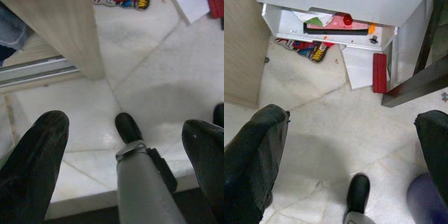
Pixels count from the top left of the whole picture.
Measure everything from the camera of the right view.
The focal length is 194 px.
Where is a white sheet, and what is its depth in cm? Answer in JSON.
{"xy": [358, 70], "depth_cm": 66.9}
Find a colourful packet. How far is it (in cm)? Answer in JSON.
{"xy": [308, 47], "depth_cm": 67.4}
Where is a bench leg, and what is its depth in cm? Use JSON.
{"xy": [433, 70], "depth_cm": 38.7}
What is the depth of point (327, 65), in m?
0.684
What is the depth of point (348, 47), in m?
0.668
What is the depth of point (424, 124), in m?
0.095
